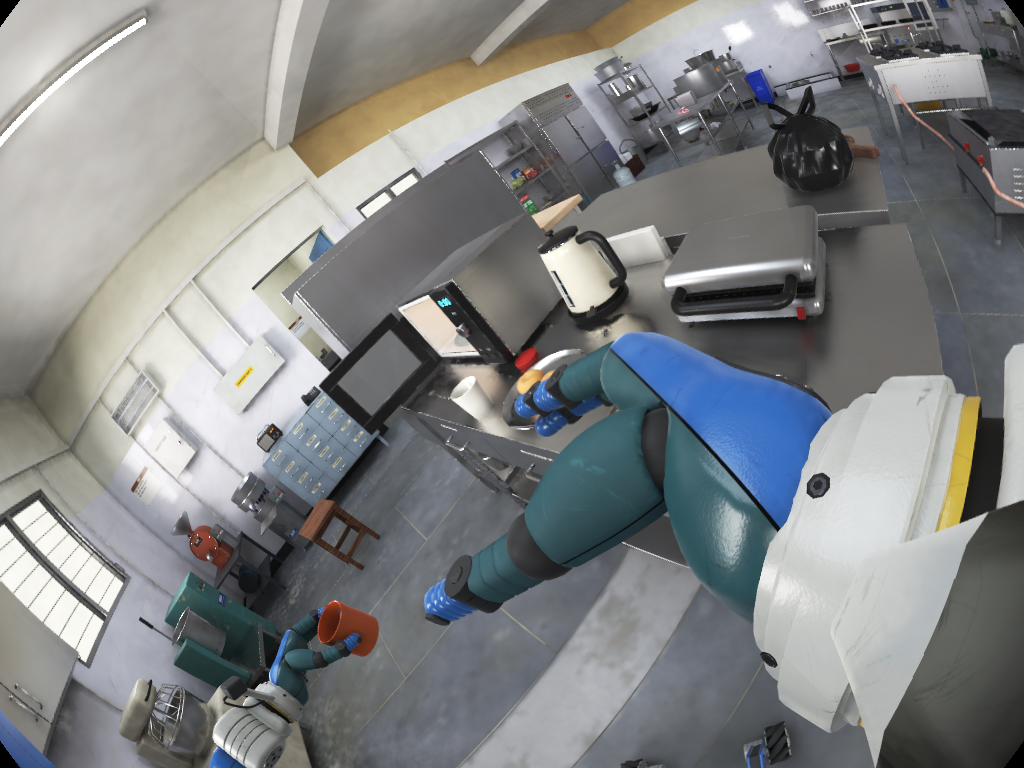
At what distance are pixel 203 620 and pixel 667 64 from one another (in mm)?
11126

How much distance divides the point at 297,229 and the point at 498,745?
4265 millimetres

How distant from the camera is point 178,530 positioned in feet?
7.310

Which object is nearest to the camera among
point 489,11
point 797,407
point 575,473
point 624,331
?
point 797,407

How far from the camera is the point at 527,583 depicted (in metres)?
0.103

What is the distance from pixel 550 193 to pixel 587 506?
5.496m

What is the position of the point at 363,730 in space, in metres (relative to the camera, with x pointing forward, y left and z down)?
(1.208, 0.744, 1.737)

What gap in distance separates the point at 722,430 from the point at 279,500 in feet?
12.037

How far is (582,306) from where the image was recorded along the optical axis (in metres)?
0.928

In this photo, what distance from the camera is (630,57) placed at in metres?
6.036

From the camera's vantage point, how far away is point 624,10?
5.329 m

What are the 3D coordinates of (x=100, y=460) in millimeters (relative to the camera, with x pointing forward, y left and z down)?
(2024, 4033, 750)

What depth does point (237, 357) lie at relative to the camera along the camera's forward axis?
2.946m

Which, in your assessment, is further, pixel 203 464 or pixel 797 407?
pixel 203 464

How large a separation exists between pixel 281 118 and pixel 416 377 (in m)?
3.224

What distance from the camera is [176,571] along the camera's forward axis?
7.399 feet

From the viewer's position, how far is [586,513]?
84mm

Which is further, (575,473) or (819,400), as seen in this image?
(575,473)

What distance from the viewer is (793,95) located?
4.007 meters

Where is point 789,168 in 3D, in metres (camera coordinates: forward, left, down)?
(0.665, -0.710, -0.552)

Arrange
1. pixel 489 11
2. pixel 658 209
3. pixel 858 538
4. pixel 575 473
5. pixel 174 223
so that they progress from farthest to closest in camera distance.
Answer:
pixel 489 11
pixel 174 223
pixel 658 209
pixel 575 473
pixel 858 538

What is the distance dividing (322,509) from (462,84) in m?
6.126

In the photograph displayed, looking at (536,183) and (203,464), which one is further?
(536,183)
